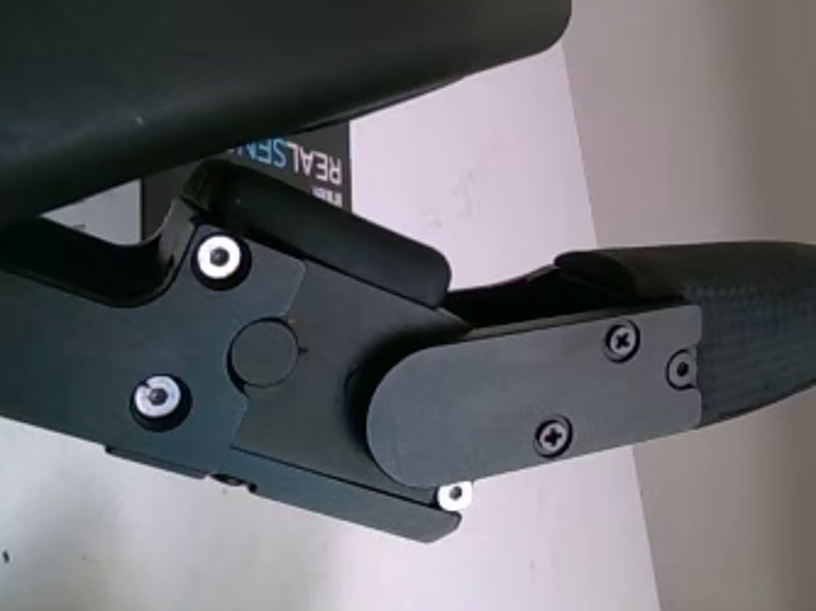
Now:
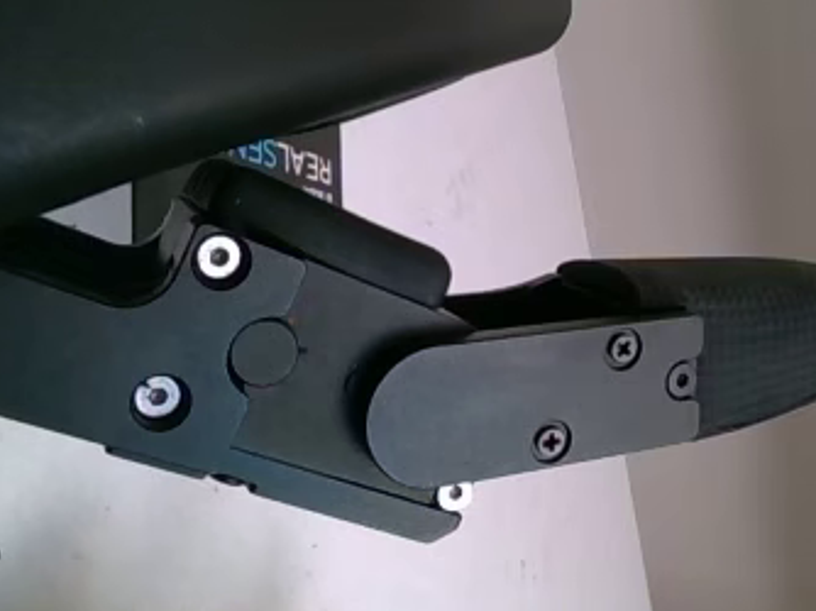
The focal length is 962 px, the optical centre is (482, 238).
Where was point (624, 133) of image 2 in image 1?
[632, 132]
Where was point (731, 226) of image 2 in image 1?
[740, 225]
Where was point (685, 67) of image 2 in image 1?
[694, 66]
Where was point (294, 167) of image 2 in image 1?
[303, 167]
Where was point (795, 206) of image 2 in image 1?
[804, 206]
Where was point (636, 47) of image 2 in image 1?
[644, 46]
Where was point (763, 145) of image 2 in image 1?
[772, 144]
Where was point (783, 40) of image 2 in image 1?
[792, 39]
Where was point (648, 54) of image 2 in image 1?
[657, 54]
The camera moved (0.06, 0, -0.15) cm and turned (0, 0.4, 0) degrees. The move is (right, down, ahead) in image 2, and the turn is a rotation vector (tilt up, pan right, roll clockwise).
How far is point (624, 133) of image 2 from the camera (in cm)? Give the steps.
In image 1: (632, 132)
Lens distortion: small
Without the rotation = (632, 132) rotated by (0, -0.4, 0) degrees = (625, 132)
Parallax in x = 625 − 624 = 1 px, too small to triangulate
Depth ≈ 52.4 cm
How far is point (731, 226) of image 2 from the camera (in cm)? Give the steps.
In image 1: (740, 225)
Lens distortion: small
Without the rotation = (740, 225) rotated by (0, -0.4, 0) degrees = (733, 225)
Parallax in x = 733 − 731 = 2 px, too small to triangulate
Depth ≈ 51.9 cm
